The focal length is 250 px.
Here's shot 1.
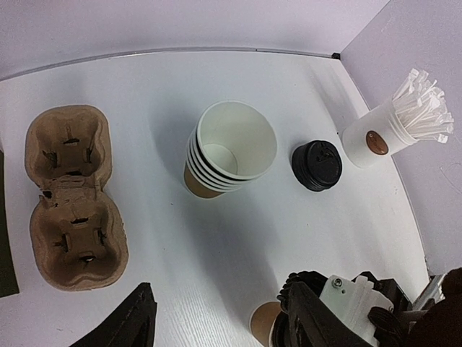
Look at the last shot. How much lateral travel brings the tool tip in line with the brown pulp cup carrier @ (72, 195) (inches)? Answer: Measured left/right from the fingertips, the brown pulp cup carrier @ (72, 195) sits 6.3 inches left.
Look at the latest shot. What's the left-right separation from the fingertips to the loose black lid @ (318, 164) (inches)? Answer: To be in line with the loose black lid @ (318, 164), the fingertips should slide 6.4 inches right.
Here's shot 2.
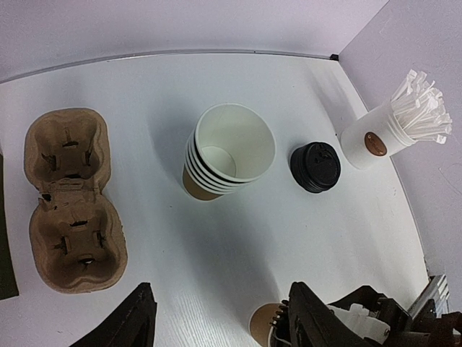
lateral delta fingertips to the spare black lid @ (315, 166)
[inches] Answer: Centering the tool tip on the spare black lid @ (315, 166) calls for a sideways translation of 6.2 inches right.
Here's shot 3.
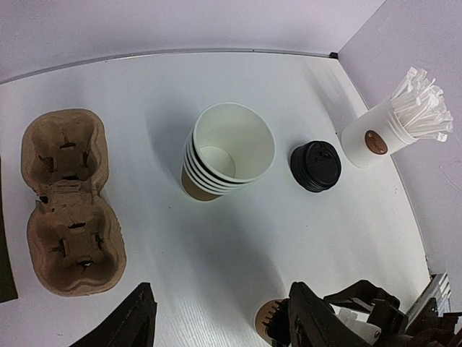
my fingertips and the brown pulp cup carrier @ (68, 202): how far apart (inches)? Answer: The distance separating the brown pulp cup carrier @ (68, 202) from the fingertips is 8.1 inches.
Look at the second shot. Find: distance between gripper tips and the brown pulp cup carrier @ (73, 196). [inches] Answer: The brown pulp cup carrier @ (73, 196) is located 8.1 inches from the end effector's fingertips.
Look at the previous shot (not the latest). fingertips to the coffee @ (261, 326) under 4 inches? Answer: No
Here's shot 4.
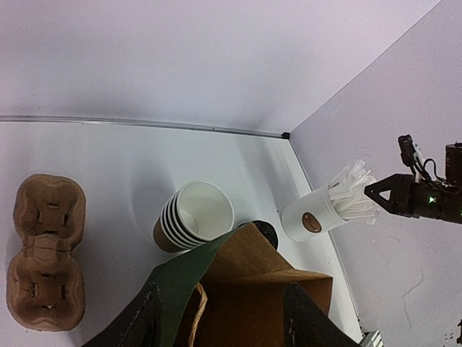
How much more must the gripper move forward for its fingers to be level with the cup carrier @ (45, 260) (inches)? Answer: Along where the gripper points, the separation between its tips and the cup carrier @ (45, 260) is 4.2 inches.
